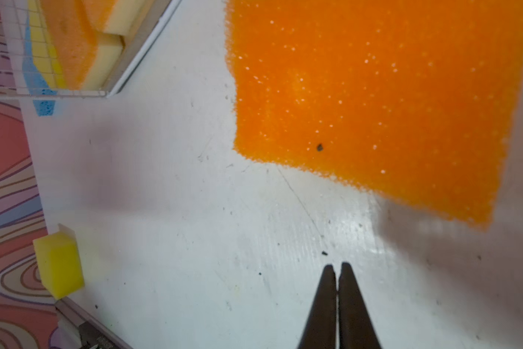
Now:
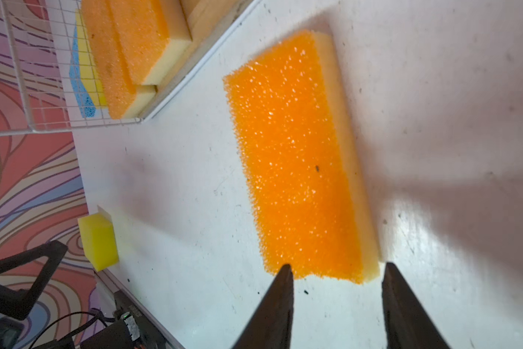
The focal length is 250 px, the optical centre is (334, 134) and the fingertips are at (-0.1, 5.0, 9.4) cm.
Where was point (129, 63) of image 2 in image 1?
[87, 2]
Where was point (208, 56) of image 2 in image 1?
out of view
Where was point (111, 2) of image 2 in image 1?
out of view
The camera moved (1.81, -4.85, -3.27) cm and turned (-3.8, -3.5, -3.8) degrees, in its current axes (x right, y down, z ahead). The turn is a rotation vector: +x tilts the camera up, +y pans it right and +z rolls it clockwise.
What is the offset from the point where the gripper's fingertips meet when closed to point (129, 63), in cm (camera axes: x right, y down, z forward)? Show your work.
In image 1: (87, 2)
Lens distortion: small
Without the rotation = (87, 2) rotated by (3.8, 3.5, 3.8) degrees = (116, -27)
Disparity in y = -27 - 63 = -90 px
Pixels from centre = -27 - 134 = -161 px
Depth = (focal length * move down - pixels from centre * move ahead) / disparity = (250 * (-4.85) - (-161) * (-3.27)) / (-90) = (-1212.5 - 526.47) / (-90) = -1738.97 / (-90) = 19.3 cm
Right of the camera: about -15.8 cm
Down from the camera: about -5.2 cm
Offset = (right, down, depth) - fingertips = (-15.8, -5.2, 19.3) - (-0.1, 5.0, 9.4) = (-15.7, -10.2, 9.9) cm
Would closing now pinch that exact spot? no
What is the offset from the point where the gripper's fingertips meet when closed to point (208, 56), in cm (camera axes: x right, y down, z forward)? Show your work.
In image 1: out of view, so can't triangulate
Depth by eye: about 18.9 cm
Right of the camera: about -9.5 cm
Down from the camera: about -5.6 cm
Offset = (right, down, depth) - fingertips = (-9.5, -5.6, 18.9) - (-0.1, 5.0, 9.4) = (-9.4, -10.6, 9.5) cm
Would closing now pinch that exact spot? no
